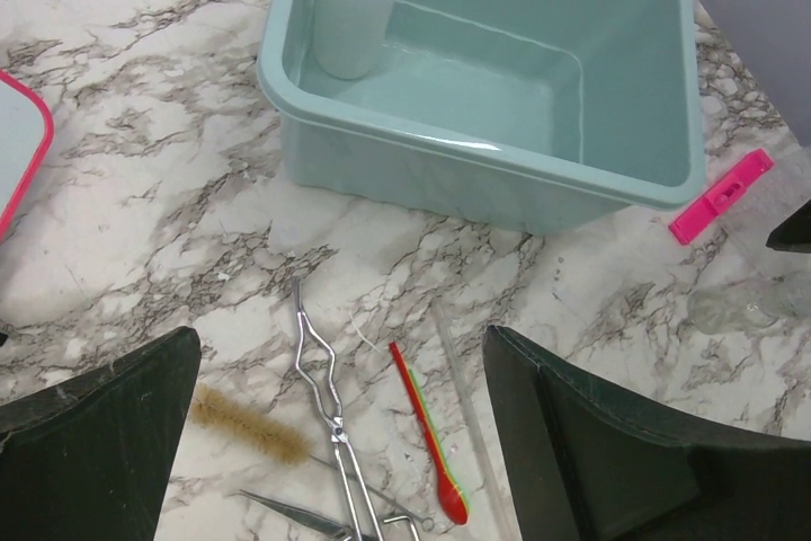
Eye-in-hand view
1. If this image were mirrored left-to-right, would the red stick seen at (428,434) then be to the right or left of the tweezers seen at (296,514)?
Left.
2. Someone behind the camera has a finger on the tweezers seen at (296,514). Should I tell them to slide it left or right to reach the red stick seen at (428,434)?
Right.
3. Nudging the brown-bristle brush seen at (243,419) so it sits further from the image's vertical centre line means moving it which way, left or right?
Left.
